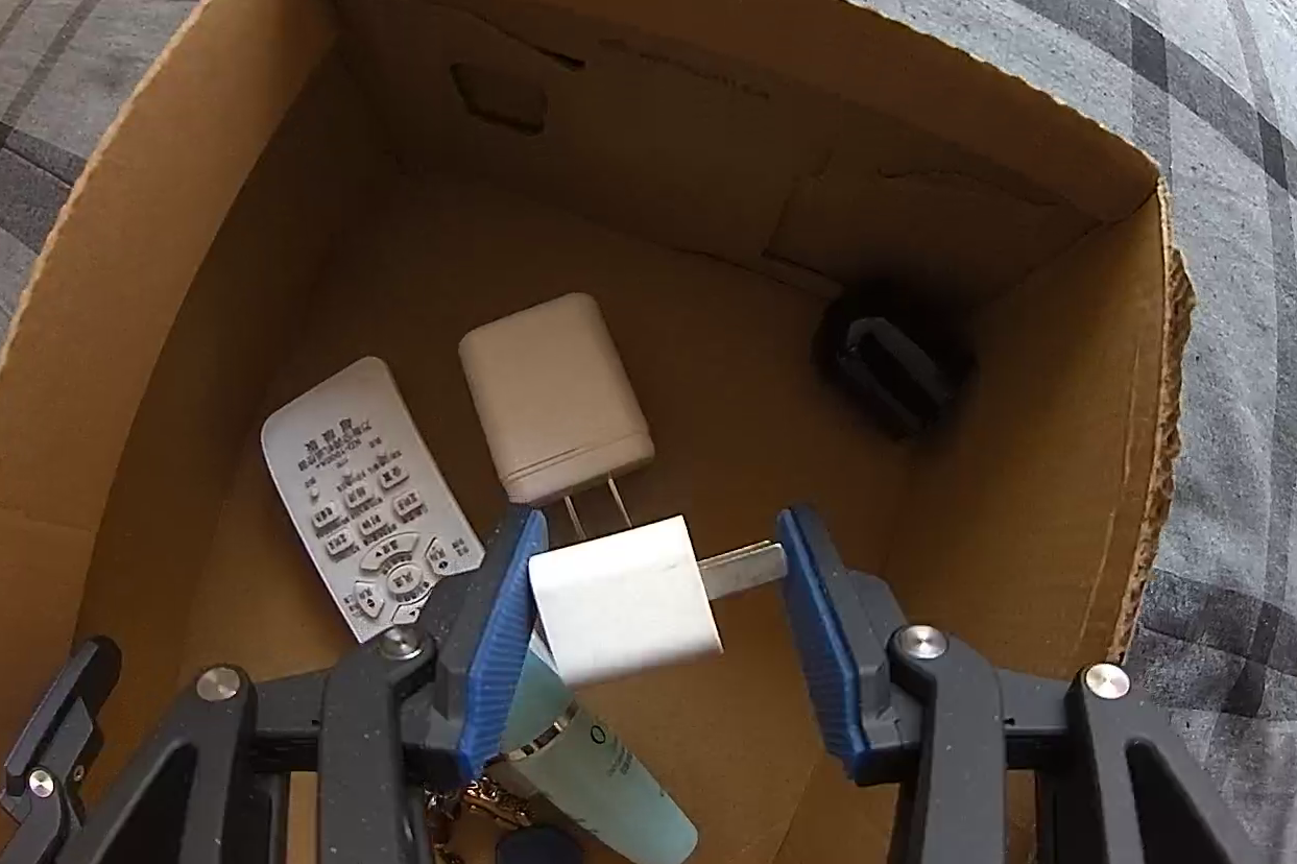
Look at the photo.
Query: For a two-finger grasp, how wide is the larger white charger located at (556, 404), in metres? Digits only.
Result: 0.041
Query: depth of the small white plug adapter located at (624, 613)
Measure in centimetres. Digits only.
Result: 9.6
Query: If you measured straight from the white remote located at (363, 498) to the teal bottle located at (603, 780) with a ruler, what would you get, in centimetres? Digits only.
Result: 9.7
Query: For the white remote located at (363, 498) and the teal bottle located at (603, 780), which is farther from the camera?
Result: white remote
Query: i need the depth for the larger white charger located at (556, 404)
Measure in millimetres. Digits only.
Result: 166
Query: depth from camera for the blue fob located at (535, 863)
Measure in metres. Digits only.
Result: 0.150
